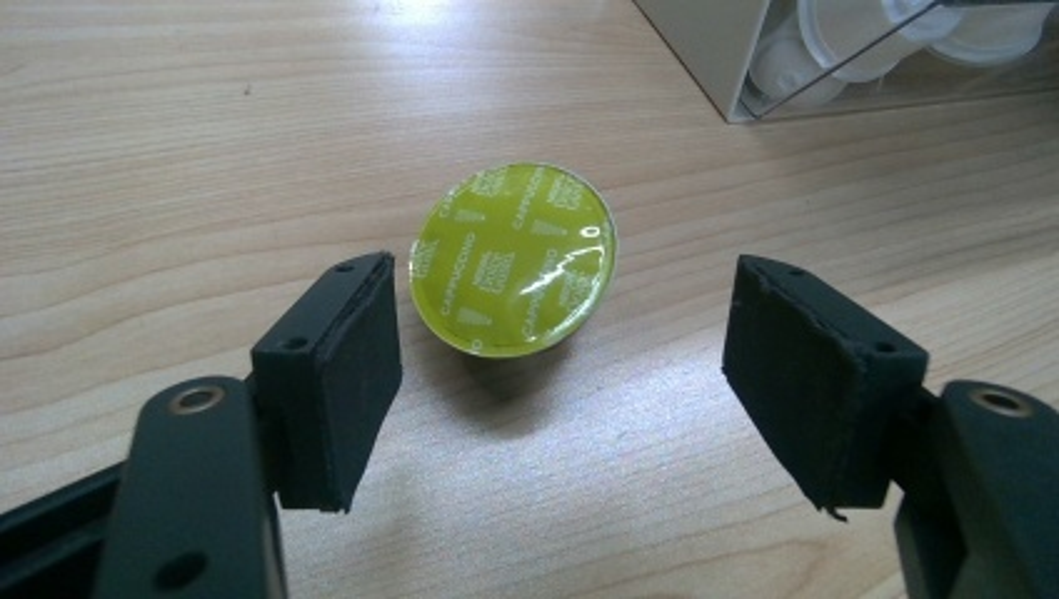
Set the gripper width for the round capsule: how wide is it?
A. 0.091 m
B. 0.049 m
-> B
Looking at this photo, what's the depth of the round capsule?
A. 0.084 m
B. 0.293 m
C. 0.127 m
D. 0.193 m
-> C
